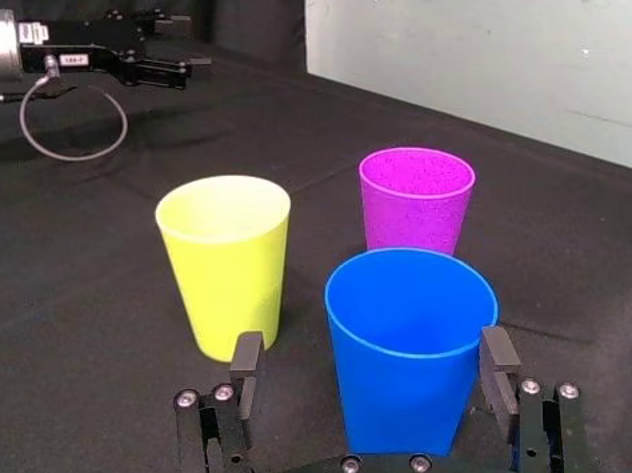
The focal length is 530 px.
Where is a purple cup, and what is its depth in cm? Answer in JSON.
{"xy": [430, 219], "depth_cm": 27.5}
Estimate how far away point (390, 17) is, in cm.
95.9
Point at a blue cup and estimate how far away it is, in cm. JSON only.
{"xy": [408, 309], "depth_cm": 23.6}
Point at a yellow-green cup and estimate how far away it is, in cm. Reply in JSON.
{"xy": [222, 223], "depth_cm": 28.3}
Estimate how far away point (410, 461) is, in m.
0.117
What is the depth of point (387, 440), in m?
0.197
